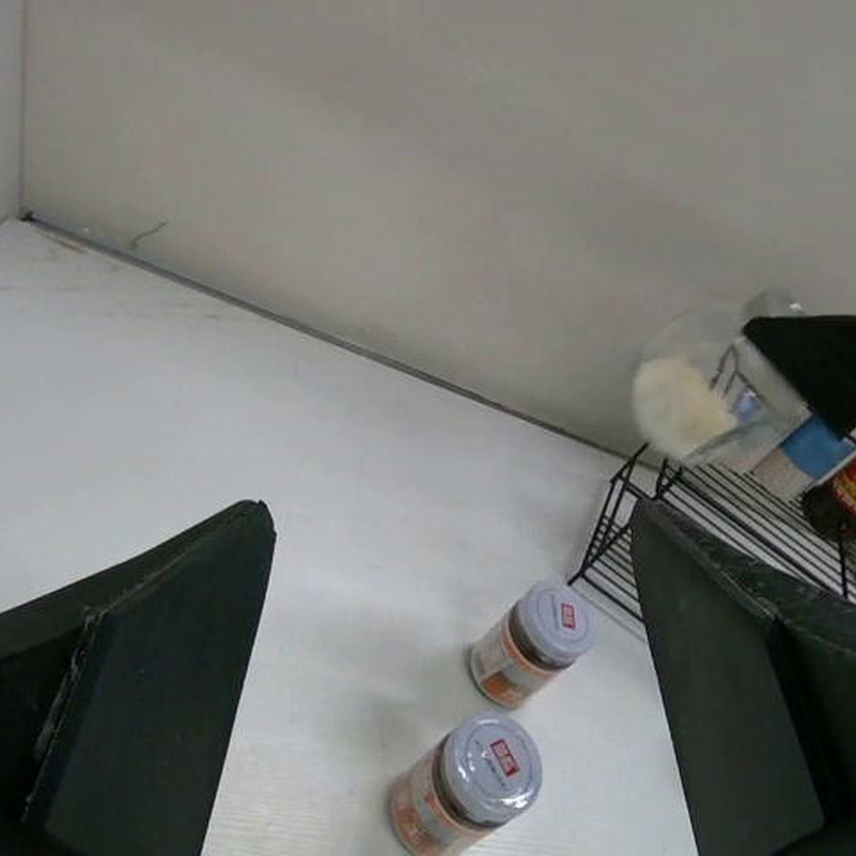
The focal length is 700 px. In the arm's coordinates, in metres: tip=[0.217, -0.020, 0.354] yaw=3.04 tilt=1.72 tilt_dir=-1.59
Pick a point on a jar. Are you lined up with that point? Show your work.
Jar: pixel (546, 632)
Where the gripper would land, going straight down: below the picture
Offset right in the picture ~ 0.199 m
Offset up in the picture ~ 0.182 m
Picture right, in the arm's axes = (cos(yaw), sin(yaw)) = (cos(3.04), sin(3.04)) = (-0.995, 0.101)
Picture up, in the arm's axes = (-sin(yaw), cos(yaw)) = (-0.101, -0.995)
Move = offset right * picture right + offset up * picture up = 0.199 * (-0.995, 0.101) + 0.182 * (-0.101, -0.995) = (-0.216, -0.161) m
Goal = tip + move = (0.217, -0.020) + (-0.216, -0.161) = (0.001, -0.181) m
Length of the move = sqrt((-0.216)**2 + (-0.161)**2) = 0.269 m
Lined up (within 0.02 m)? 0.269 >= 0.02, so no
